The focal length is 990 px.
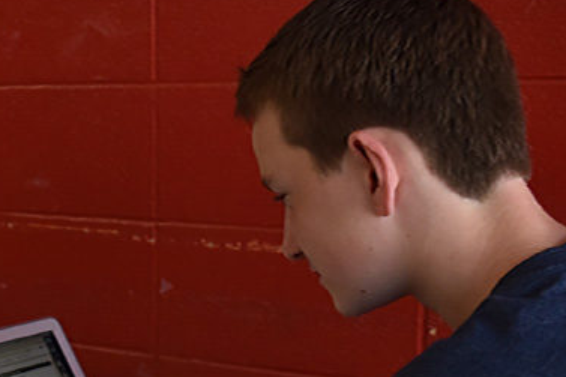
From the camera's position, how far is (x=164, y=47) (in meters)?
1.95

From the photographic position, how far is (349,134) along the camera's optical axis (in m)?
0.92

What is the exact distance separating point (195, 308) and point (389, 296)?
105 centimetres

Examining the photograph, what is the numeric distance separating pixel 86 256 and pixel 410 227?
1.26 m

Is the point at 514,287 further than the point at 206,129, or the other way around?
the point at 206,129

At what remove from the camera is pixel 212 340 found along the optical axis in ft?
6.45

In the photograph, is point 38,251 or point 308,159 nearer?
point 308,159

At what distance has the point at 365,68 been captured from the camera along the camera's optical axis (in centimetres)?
91

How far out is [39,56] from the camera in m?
2.07

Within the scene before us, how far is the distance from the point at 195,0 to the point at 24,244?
0.66 meters

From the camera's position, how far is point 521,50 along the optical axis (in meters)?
1.72

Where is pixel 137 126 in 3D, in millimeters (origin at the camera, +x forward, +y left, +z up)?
(1985, 294, 124)

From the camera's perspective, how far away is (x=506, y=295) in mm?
829

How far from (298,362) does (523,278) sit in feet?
3.61

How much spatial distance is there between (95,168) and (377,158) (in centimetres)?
122

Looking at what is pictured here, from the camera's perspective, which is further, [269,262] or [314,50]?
[269,262]

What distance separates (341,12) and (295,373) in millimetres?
1094

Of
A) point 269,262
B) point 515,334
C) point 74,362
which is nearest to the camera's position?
point 515,334

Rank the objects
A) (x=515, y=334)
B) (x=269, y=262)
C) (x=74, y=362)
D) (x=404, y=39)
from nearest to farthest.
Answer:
(x=515, y=334), (x=404, y=39), (x=74, y=362), (x=269, y=262)

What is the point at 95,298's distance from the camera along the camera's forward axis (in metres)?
2.06

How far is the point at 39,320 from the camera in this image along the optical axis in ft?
4.98

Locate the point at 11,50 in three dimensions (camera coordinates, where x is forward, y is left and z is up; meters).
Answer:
(2.09, 0.58, 0.30)

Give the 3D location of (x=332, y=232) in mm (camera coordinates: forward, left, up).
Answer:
(958, -46, -42)
